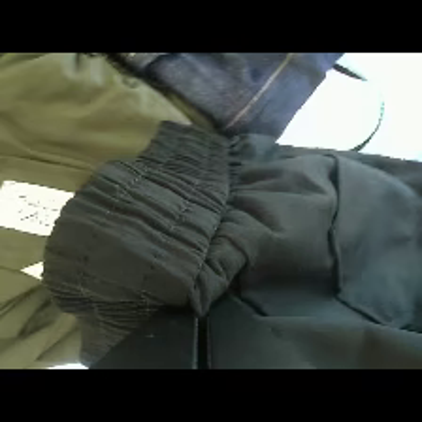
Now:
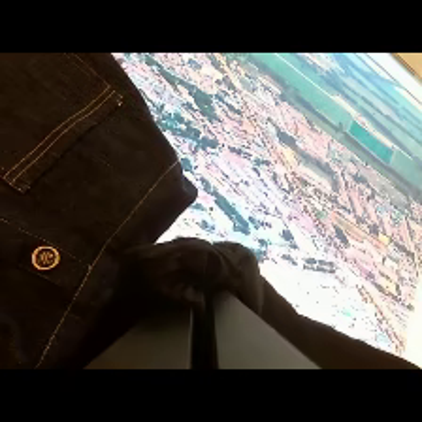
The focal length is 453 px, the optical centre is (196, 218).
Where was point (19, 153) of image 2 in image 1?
out of view
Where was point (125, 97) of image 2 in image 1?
out of view
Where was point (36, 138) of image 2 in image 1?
out of view
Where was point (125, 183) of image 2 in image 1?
out of view
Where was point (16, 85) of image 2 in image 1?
out of view
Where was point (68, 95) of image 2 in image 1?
out of view
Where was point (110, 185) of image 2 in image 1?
out of view
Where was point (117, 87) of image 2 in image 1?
out of view
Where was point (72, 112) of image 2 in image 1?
out of view
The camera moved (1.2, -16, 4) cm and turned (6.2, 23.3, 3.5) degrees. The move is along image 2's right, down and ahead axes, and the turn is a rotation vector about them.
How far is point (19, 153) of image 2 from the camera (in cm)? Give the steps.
Same point in image 1: out of view, so can't triangulate
Estimated depth ≈ 36.2 cm
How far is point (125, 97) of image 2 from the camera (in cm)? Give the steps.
Same point in image 1: out of view, so can't triangulate
Estimated depth ≈ 42.3 cm
